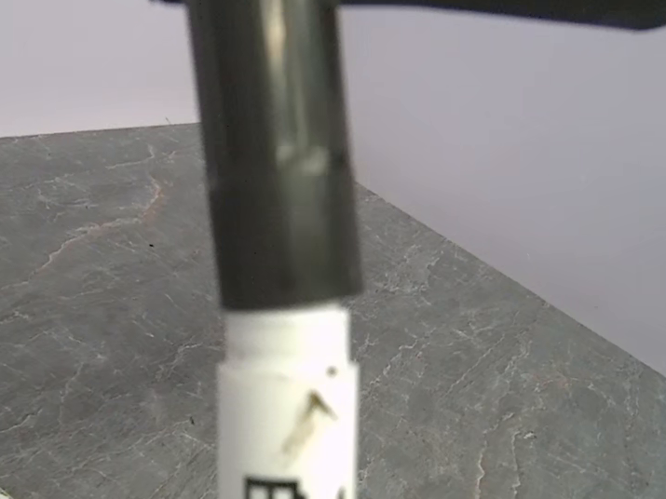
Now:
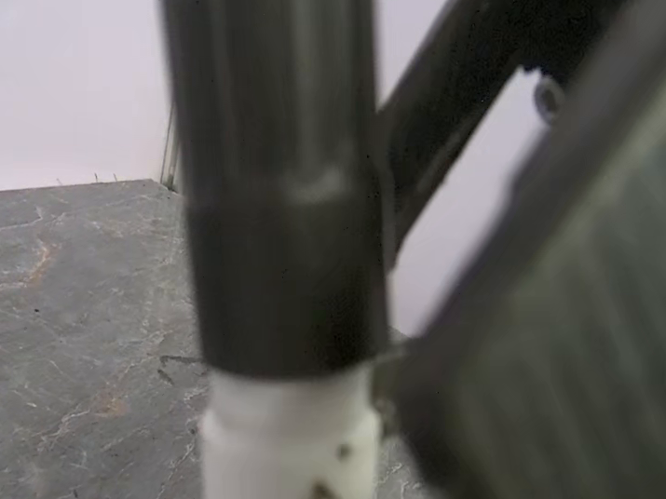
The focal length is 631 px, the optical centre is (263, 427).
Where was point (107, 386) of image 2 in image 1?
[219, 321]
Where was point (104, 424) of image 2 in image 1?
[217, 357]
